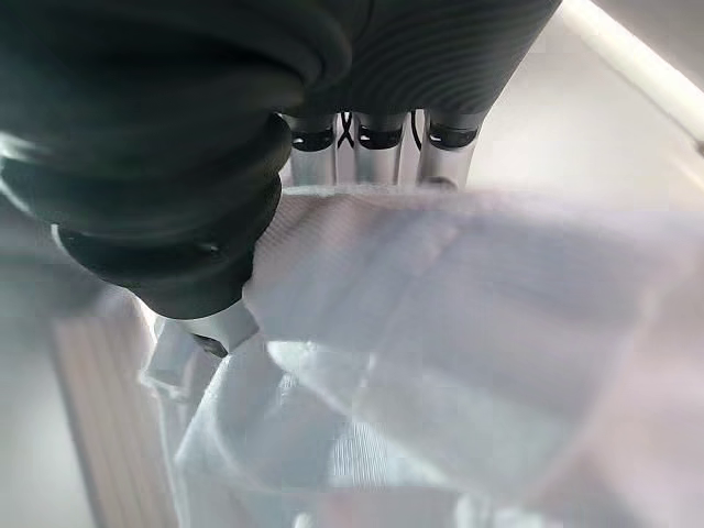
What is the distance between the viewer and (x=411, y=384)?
9.1 centimetres

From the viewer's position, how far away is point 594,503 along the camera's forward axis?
0.11 m

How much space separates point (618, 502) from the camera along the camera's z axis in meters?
0.10

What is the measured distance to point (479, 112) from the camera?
10.7 cm

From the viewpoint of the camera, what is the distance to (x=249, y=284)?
77mm

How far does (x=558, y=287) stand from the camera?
108 millimetres

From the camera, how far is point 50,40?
3.3 cm

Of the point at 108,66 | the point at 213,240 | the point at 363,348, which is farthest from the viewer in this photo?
the point at 363,348

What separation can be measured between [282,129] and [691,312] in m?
0.14

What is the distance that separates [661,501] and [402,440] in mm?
80

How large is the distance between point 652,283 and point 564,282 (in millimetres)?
32

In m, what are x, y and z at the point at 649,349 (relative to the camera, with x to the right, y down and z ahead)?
(0.101, 0.022, 0.111)

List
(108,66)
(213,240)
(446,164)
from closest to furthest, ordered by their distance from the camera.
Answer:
(108,66) < (213,240) < (446,164)

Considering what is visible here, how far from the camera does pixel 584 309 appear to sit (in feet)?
0.36

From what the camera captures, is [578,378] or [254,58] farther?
[578,378]

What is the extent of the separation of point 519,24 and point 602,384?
105mm

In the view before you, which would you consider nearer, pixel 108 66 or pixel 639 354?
pixel 108 66

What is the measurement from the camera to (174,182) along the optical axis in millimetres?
50

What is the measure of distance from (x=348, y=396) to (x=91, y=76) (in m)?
0.08

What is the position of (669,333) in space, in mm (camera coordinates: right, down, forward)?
(108, 17, 111)

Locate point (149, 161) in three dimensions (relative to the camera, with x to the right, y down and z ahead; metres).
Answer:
(-0.025, -0.016, 0.046)

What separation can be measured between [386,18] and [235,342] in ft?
0.25

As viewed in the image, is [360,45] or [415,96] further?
[415,96]
